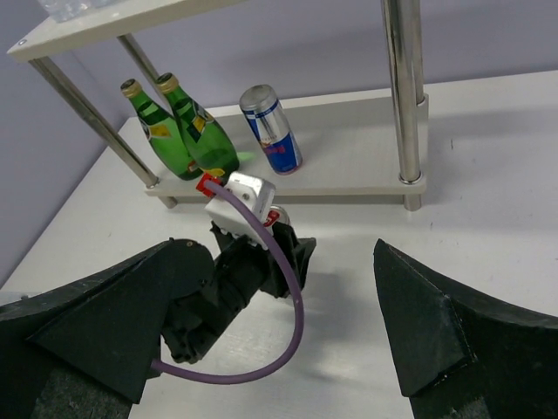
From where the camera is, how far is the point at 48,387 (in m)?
0.072

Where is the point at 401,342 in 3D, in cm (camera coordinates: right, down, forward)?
(3.8, 4.5, 11.3)

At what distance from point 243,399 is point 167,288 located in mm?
351

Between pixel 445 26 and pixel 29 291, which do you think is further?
pixel 29 291

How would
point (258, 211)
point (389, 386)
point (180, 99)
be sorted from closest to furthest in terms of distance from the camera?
point (258, 211) < point (389, 386) < point (180, 99)

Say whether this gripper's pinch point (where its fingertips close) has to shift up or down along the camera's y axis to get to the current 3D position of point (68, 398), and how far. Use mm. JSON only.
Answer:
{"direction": "down", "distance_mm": 26}

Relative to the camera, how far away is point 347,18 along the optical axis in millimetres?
607

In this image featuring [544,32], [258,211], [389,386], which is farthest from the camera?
[544,32]

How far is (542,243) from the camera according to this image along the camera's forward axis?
0.416m

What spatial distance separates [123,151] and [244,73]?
33.2 cm

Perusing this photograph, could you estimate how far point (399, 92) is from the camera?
35.2 centimetres

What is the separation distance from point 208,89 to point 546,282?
2.481 ft

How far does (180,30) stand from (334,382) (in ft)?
2.358

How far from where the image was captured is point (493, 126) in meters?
0.546

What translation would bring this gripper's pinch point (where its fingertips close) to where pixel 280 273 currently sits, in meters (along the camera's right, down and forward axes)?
(-0.001, 0.052, 0.221)

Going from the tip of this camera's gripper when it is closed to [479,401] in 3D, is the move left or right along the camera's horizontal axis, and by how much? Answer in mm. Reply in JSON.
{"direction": "right", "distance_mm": 45}

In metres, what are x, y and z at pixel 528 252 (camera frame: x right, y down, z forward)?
(0.297, 0.055, 0.416)

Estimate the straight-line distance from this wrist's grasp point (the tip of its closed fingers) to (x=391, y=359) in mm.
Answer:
319

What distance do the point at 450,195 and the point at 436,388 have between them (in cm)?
46.2

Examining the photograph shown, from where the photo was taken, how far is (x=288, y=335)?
45.4 cm

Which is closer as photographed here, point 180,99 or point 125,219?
point 180,99

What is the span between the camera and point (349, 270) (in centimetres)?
48.1

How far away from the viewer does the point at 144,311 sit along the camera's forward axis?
116 millimetres

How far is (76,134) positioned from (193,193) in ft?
1.627

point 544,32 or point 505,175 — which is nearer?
point 505,175

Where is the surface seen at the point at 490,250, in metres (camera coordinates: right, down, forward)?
(0.259, 0.055, 0.431)

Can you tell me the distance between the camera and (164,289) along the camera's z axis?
0.443 feet
